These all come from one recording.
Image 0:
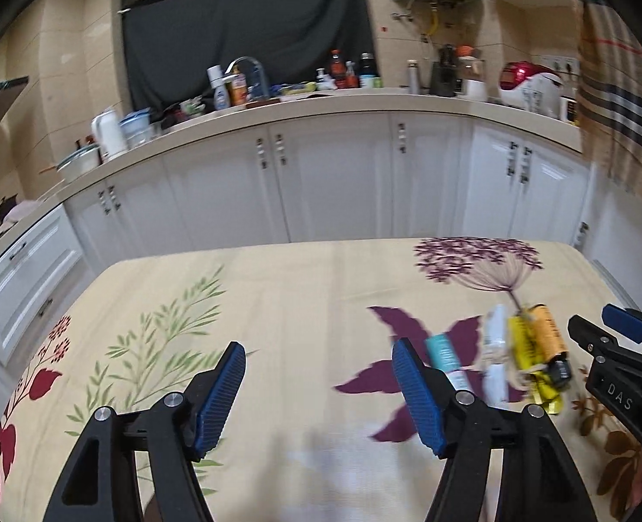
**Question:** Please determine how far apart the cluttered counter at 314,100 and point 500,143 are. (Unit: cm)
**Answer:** 66.5 centimeters

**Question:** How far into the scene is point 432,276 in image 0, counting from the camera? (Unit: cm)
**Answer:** 25.0 centimeters

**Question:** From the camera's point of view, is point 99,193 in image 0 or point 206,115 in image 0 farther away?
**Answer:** point 206,115 in image 0

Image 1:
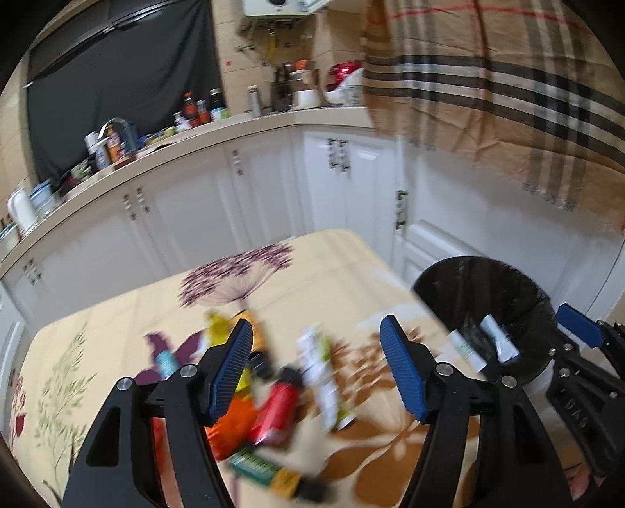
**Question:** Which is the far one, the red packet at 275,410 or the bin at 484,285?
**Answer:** the bin

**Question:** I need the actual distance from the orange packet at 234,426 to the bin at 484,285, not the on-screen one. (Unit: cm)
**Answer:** 47.8 centimeters

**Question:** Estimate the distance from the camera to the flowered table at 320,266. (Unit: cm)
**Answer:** 31.0 centimeters

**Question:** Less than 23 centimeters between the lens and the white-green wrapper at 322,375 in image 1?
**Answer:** yes

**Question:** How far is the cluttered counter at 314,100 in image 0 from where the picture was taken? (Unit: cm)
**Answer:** 79.2 centimeters

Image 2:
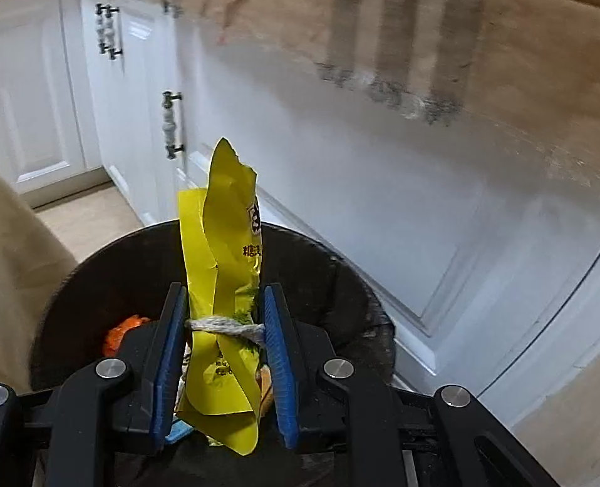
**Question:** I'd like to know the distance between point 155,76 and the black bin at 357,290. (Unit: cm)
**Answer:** 51.6 centimeters

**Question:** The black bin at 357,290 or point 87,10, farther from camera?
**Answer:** point 87,10

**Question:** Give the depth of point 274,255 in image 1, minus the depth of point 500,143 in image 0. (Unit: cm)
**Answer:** -36.9 centimeters

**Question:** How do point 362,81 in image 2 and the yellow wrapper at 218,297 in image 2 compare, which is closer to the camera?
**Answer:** the yellow wrapper at 218,297 in image 2

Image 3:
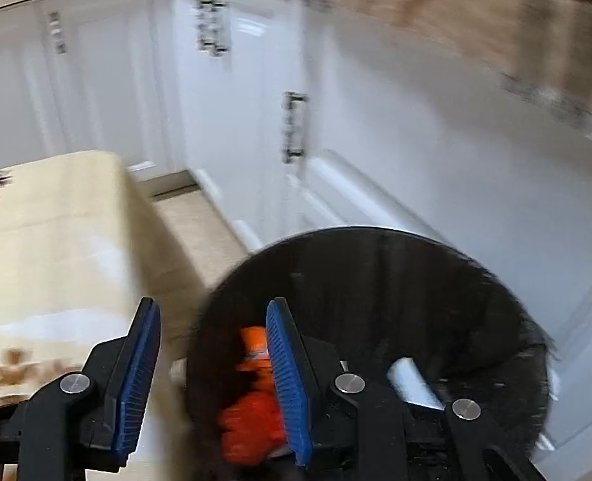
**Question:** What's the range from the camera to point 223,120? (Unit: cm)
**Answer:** 85.6 centimeters

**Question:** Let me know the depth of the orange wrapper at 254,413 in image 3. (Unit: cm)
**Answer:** 29.9 centimeters

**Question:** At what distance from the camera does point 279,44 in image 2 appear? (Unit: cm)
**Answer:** 27.2 centimeters

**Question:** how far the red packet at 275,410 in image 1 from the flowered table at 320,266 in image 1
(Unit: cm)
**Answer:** 19.4 centimeters

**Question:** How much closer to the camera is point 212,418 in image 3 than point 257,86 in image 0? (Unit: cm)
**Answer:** 91.7 centimeters

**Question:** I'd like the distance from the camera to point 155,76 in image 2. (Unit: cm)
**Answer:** 59.4 centimeters

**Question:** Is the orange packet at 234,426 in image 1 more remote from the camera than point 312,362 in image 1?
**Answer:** no

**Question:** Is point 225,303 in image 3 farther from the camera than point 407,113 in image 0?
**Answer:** no

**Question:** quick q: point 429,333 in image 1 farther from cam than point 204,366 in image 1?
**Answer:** yes

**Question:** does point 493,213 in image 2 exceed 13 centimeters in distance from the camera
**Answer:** yes

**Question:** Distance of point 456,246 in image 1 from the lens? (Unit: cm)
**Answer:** 52.6 centimeters

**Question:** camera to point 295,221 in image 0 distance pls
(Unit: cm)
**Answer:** 107.9 centimeters

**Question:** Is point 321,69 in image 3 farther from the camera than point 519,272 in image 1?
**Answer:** yes

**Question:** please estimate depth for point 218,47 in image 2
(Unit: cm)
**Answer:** 42.9 centimeters

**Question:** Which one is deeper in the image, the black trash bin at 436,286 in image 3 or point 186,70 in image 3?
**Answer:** point 186,70 in image 3

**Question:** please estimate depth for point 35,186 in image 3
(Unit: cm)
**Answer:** 25.6 centimeters

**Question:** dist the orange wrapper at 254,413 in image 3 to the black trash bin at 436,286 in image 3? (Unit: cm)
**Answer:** 20.2 centimeters

